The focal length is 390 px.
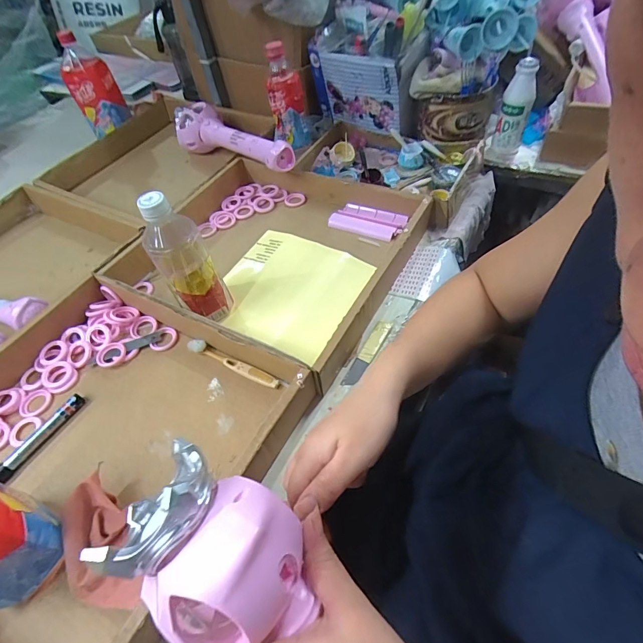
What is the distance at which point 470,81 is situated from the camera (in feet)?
2.089

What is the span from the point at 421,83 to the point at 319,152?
207mm

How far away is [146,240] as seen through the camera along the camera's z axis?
437 mm

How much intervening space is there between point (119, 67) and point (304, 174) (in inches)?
32.37

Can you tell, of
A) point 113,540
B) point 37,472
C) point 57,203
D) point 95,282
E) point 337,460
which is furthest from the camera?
point 57,203

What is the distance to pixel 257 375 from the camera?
466mm

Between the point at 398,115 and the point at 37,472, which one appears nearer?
the point at 37,472

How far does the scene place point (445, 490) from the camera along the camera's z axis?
0.411 m

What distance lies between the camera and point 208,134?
0.769m

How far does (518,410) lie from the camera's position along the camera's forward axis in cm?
30.3

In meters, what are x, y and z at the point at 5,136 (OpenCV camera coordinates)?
(-0.764, -0.448, 0.936)

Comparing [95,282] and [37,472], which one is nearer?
[37,472]

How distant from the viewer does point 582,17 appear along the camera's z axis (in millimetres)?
690

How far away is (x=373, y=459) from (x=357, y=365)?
0.669 feet

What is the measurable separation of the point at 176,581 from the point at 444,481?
0.308 m

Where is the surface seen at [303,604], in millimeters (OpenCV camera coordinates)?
(-10, 166, 227)

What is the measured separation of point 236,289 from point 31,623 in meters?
0.414

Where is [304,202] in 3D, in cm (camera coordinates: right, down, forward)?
(-3.1, -21.7, 70.4)

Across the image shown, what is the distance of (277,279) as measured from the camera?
1.854 feet

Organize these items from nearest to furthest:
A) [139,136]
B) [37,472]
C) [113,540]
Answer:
[113,540], [37,472], [139,136]

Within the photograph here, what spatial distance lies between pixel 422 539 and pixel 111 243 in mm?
657

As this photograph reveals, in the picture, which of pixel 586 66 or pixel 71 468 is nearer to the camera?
pixel 71 468

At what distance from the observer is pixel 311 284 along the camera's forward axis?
55.4cm
